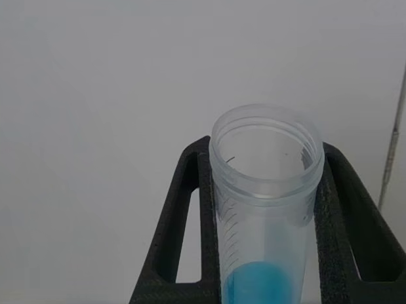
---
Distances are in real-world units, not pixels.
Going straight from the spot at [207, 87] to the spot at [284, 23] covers 6.5cm.
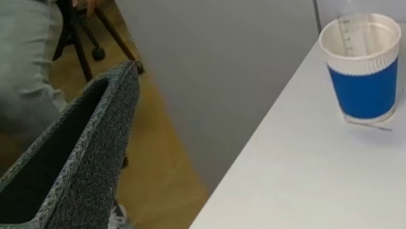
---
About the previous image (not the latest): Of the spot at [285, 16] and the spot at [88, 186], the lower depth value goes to the spot at [285, 16].
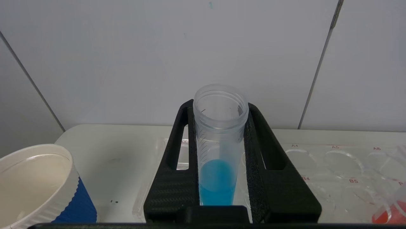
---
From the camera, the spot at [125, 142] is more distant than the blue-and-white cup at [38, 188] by 13.9cm.
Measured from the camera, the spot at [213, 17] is 23.2cm away.
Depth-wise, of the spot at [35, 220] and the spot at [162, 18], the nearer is the spot at [35, 220].
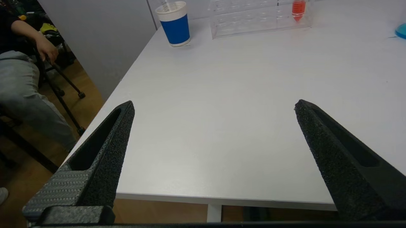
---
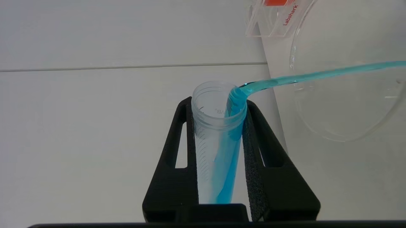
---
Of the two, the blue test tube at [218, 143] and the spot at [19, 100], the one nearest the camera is the blue test tube at [218, 143].
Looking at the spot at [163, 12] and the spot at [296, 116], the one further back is the spot at [163, 12].
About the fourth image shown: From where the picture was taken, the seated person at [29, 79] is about 116.4cm away.
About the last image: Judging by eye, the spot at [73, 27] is 43.1cm from the camera.
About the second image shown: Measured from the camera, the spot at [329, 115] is 52.6cm away.
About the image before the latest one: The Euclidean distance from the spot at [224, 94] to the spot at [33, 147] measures 117.5cm.
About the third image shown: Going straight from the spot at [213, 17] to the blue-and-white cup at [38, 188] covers 25.3cm.
